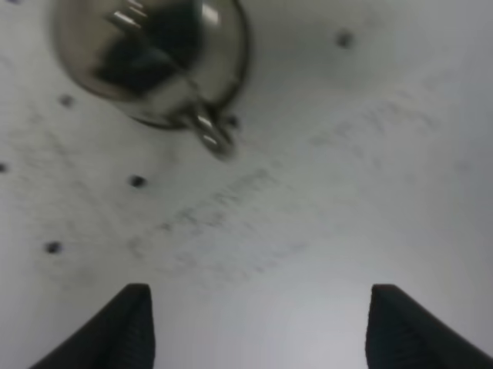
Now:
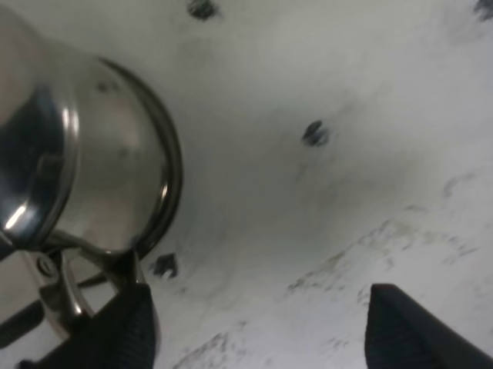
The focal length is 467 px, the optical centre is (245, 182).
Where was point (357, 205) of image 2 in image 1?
[362, 89]
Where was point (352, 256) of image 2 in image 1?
[354, 123]
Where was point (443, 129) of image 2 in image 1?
[428, 38]
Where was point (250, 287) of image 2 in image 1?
[284, 139]
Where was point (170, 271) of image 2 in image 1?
[232, 126]
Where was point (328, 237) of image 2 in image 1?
[340, 109]
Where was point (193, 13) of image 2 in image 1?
out of view
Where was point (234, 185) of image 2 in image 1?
[279, 70]
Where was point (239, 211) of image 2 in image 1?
[281, 88]
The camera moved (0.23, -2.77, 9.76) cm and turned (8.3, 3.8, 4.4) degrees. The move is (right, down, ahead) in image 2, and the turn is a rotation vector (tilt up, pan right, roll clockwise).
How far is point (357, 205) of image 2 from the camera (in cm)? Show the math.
In image 1: (362, 89)
Lens distortion: small
Corrected for the turn = (362, 89) rotated by (-8.3, -3.8, -4.4) degrees = (323, 151)
Shift in y = 151 - 205 = -54 px
Pixels from centre = 151 - 182 = -31 px
Depth = (focal length * move down - pixels from centre * move ahead) / shift = (467 * (-2.77) - (-31) * 9.76) / (-54) = (-1293.59 - (-302.56)) / (-54) = -991.03 / (-54) = 18.4 cm
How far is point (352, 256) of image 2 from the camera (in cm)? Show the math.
In image 1: (354, 123)
Lens distortion: small
Corrected for the turn = (354, 123) rotated by (-8.3, -3.8, -4.4) degrees = (319, 184)
Shift in y = 184 - 256 = -72 px
Pixels from centre = 184 - 182 = 2 px
Depth = (focal length * move down - pixels from centre * move ahead) / shift = (467 * (-2.77) - 2 * 9.76) / (-72) = (-1293.59 - 19.52) / (-72) = -1313.11 / (-72) = 18.2 cm
